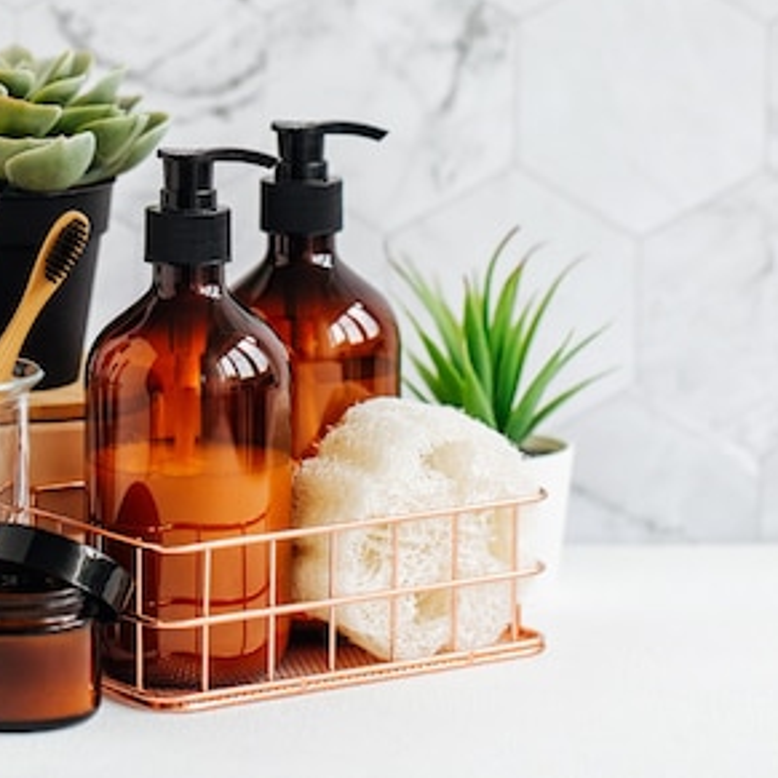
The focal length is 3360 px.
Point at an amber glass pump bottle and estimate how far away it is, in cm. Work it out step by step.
Pixel: (193, 445)
Endpoints: (183, 151), (199, 685)
Size in pixels = sqrt((199 - 183)^2 + (685 - 151)^2) = 534 px
Actual size: about 19.8 cm
Distance = focal length * actual size / size in pixels = 3360 * 19.8 / 534 = 124.6 cm
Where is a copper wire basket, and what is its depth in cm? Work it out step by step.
Pixel: (322, 613)
Endpoints: (38, 522), (520, 602)
Size in pixels = sqrt((520 - 38)^2 + (602 - 522)^2) = 489 px
Actual size: about 18.6 cm
Distance = focal length * actual size / size in pixels = 3360 * 18.6 / 489 = 127.8 cm
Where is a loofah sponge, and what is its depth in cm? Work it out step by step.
Pixel: (423, 546)
Endpoints: (397, 399), (421, 656)
Size in pixels = sqrt((421 - 397)^2 + (656 - 399)^2) = 258 px
Actual size: about 9.9 cm
Distance = focal length * actual size / size in pixels = 3360 * 9.9 / 258 = 128.9 cm
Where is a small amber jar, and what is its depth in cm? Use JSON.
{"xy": [20, 653], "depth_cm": 120.3}
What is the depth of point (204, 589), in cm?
124.1
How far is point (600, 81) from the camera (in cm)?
151.6
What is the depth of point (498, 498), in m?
1.296
